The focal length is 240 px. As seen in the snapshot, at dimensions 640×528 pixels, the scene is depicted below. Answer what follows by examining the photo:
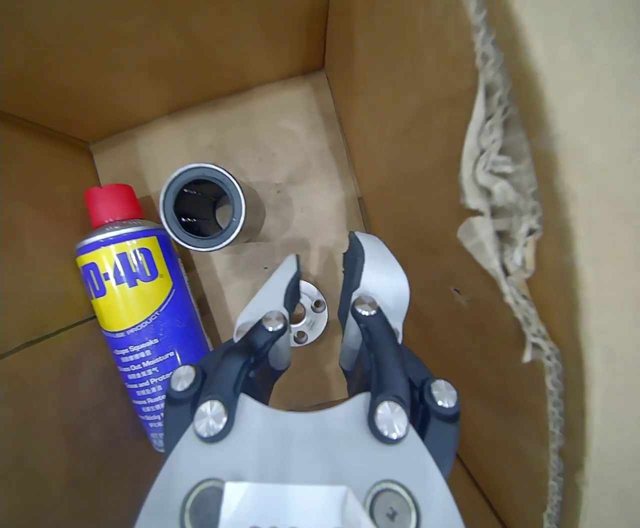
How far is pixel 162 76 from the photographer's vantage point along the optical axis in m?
0.15

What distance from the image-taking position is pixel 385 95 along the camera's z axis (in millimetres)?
110

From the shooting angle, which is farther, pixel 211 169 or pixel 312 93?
pixel 312 93

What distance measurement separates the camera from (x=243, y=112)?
7.90 inches

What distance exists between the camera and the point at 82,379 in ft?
0.48

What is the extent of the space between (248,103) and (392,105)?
5.65 inches

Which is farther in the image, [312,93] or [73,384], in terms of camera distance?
[312,93]

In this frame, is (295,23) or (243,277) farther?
(243,277)

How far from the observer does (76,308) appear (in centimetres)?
15.9

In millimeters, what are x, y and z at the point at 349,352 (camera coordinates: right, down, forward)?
(14, 34, 84)

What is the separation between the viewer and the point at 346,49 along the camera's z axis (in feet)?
0.44

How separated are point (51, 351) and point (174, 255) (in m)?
0.09

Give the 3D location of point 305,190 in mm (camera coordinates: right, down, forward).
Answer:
(-3, -58, 208)

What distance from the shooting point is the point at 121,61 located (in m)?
0.13

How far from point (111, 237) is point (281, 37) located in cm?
17.3

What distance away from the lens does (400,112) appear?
4.04 inches

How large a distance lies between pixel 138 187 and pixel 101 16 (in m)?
0.13

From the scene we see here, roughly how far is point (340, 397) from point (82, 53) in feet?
1.02

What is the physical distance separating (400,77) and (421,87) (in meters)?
0.02

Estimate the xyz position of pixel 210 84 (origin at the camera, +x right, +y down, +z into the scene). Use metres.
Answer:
(-0.075, -0.133, 0.177)

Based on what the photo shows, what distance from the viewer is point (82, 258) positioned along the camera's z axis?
0.15 m
